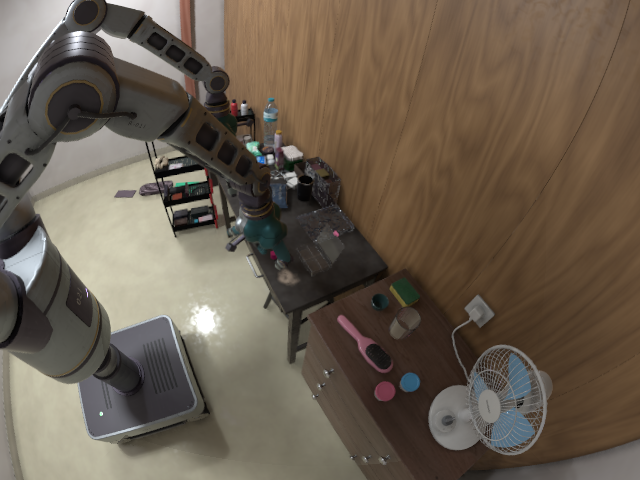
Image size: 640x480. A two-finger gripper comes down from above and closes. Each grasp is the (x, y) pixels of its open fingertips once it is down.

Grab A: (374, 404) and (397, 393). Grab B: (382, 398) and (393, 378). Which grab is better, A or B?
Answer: A

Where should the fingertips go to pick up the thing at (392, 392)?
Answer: [[375, 382], [389, 403]]

